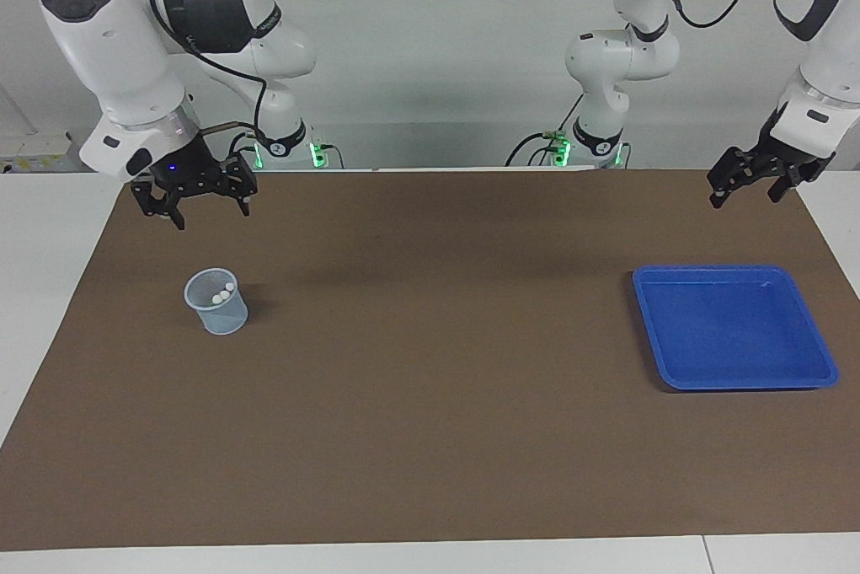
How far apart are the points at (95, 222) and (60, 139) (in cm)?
101.1
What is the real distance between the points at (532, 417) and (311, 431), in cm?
38.1
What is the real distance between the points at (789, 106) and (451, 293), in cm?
64.1
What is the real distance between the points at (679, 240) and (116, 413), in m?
1.15
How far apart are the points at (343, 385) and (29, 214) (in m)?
0.84
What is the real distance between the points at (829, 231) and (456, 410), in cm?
94.8
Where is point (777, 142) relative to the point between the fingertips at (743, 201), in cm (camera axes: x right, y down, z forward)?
-2.8, -5.5, -12.0
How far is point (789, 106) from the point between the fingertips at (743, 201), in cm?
20.6
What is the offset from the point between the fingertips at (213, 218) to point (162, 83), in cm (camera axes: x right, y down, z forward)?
4.1, -12.1, -21.3
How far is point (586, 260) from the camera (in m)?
1.10
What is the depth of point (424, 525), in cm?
79.5
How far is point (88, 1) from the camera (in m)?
0.46
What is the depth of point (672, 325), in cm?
100.4
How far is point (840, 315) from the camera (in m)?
1.04
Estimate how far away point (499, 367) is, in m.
0.95
